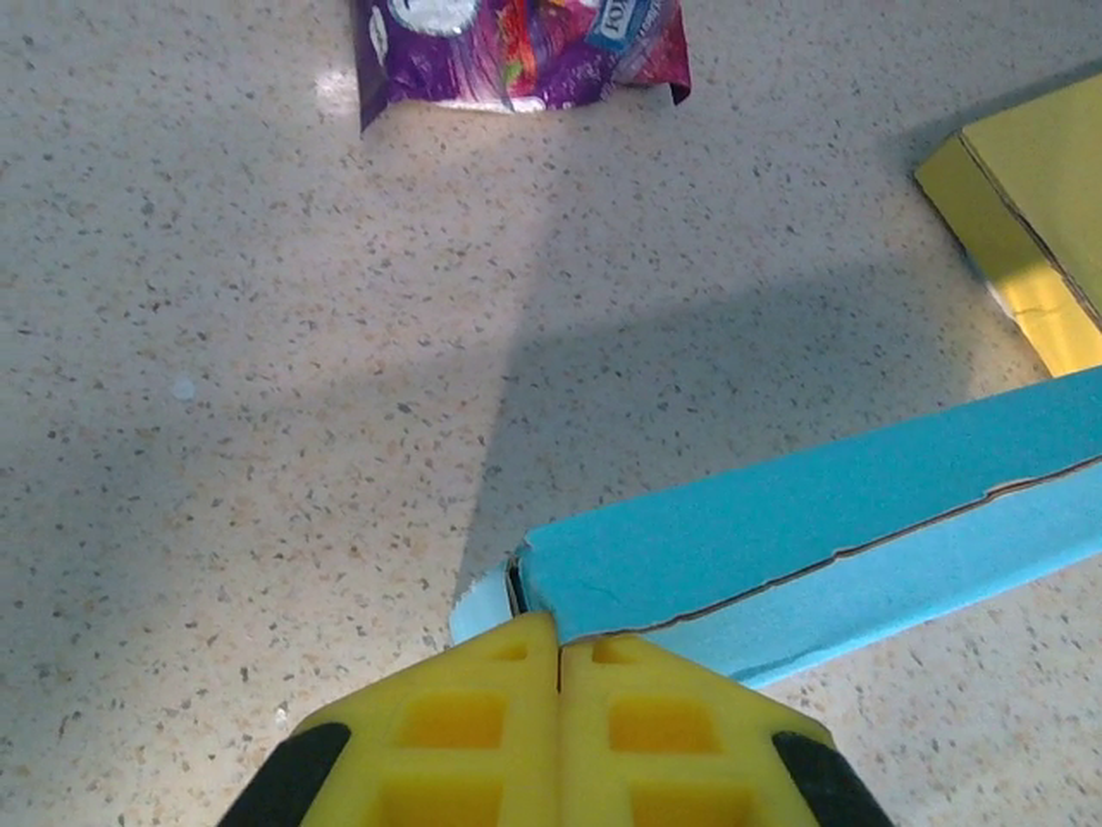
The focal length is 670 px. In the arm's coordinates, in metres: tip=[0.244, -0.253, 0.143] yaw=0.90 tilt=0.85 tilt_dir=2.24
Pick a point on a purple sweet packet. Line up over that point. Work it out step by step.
Purple sweet packet: at (495, 55)
Spot straight below the gripper: (457, 654)
Error right in the picture ≈ 0.000 m
Error up in the picture ≈ 0.221 m
Picture right, in the arm's axes = (cos(yaw), sin(yaw)) = (cos(0.90), sin(0.90)) = (0.622, 0.783)
Picture up, in the arm's axes = (-sin(yaw), cos(yaw)) = (-0.783, 0.622)
Move = error right · picture right + error up · picture up = 0.000 · (0.622, 0.783) + 0.221 · (-0.783, 0.622) = (-0.173, 0.137) m
Goal = tip + move = (0.244, -0.253) + (-0.173, 0.137) = (0.071, -0.116) m
Length of the move = √((-0.173)² + 0.137²) = 0.221 m
Already lined up (within 0.02 m)? 0.221 ≥ 0.02, so no
